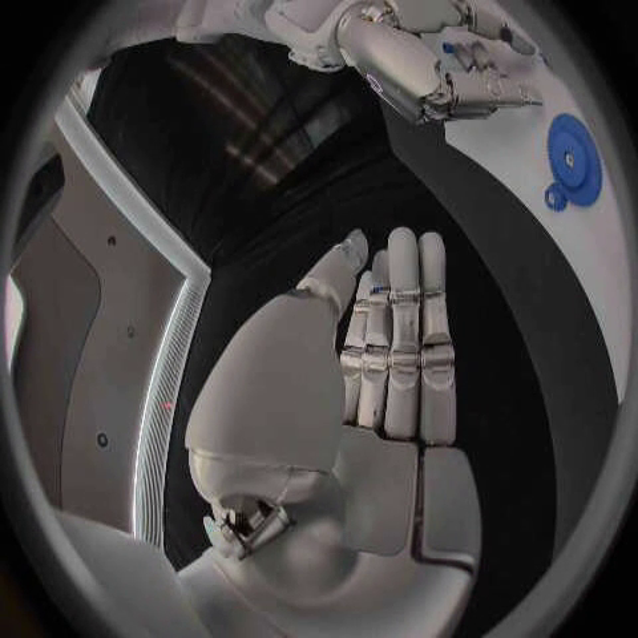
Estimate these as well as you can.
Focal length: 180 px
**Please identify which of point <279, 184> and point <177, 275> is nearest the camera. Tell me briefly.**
Point <279, 184>.

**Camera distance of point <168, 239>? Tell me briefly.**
Around 1.24 m.

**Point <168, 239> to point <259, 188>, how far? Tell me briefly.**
Estimated: 0.96 m.

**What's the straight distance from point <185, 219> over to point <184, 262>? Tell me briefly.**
About 0.38 m apart.

